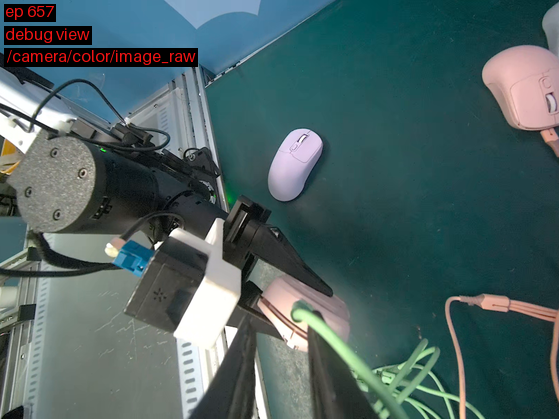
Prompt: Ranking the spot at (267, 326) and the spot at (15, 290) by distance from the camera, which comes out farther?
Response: The spot at (15, 290).

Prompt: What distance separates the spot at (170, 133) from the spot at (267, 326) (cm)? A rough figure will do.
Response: 46 cm.

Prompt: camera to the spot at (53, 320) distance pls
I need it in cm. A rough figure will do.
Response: 50 cm.

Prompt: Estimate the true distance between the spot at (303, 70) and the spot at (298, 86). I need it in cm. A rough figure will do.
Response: 3 cm.

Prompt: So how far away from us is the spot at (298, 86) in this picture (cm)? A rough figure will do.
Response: 42 cm.

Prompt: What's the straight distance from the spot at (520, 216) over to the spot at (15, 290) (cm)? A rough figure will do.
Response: 97 cm.

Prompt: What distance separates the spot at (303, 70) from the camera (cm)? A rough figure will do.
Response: 42 cm.

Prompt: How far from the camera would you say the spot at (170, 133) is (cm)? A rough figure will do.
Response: 50 cm.

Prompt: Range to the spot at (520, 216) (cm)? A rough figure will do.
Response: 26 cm.

